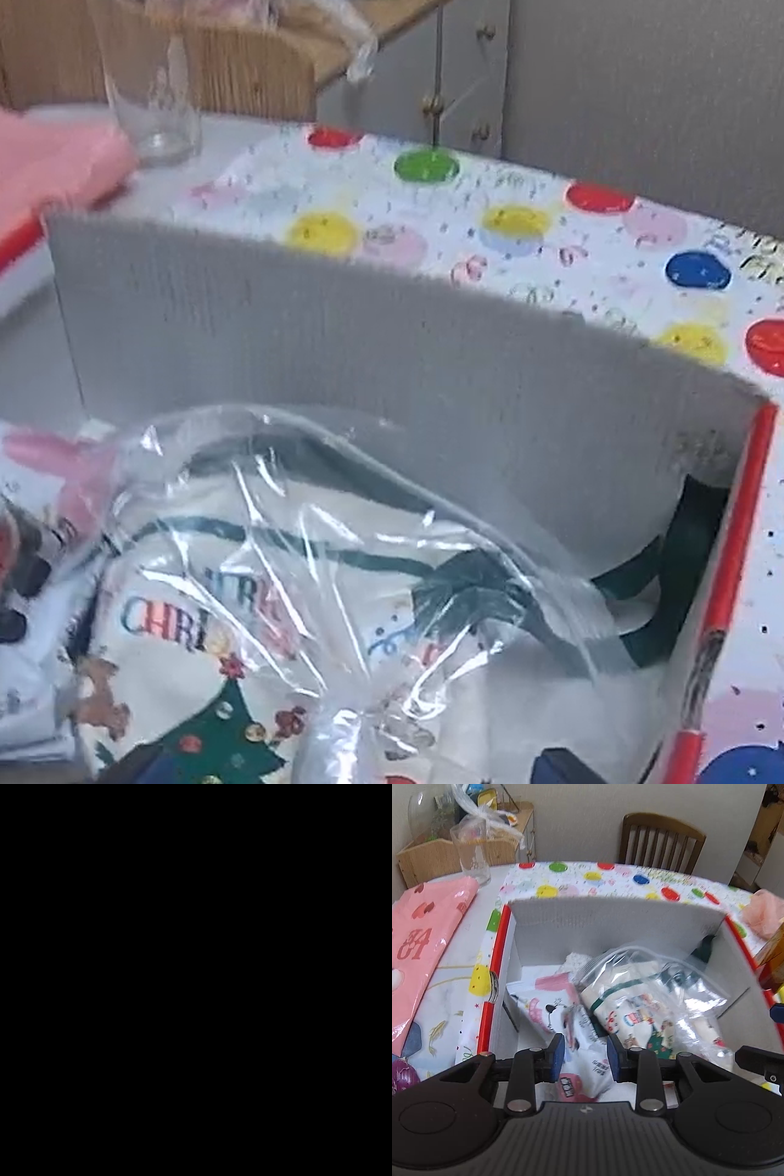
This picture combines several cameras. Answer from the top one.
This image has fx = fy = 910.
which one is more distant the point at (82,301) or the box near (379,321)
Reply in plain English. The point at (82,301) is the farther one.
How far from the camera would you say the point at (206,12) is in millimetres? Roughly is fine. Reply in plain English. Looks like 655 millimetres.
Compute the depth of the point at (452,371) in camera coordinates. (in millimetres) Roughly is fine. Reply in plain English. Maybe 302 millimetres.
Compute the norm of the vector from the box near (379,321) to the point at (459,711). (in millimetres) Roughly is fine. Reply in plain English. Straight line: 130 millimetres.
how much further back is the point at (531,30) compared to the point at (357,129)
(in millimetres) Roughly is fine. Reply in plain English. About 394 millimetres further away.
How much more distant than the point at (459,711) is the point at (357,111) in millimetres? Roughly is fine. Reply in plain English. That's about 462 millimetres.
